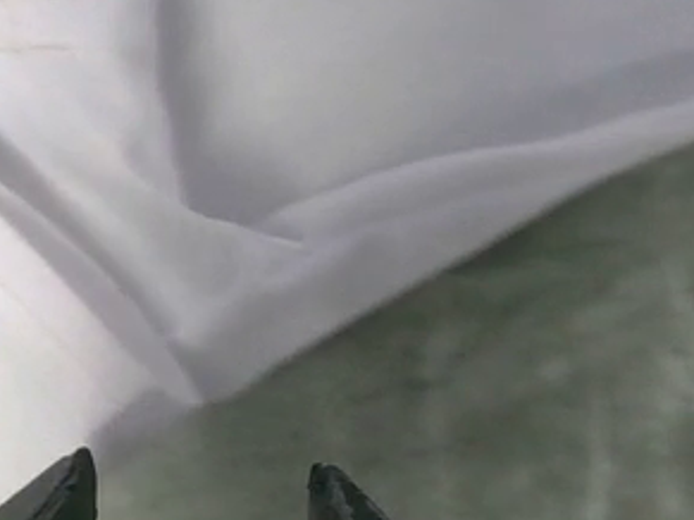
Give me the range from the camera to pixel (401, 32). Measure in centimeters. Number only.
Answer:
15.7
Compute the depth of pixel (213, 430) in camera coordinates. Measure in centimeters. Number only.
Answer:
17.4
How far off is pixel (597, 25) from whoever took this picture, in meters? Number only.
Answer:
0.159
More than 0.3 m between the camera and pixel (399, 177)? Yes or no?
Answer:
No.
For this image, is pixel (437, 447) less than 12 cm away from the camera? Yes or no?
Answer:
No.
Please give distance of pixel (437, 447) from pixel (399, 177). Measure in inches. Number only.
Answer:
2.1
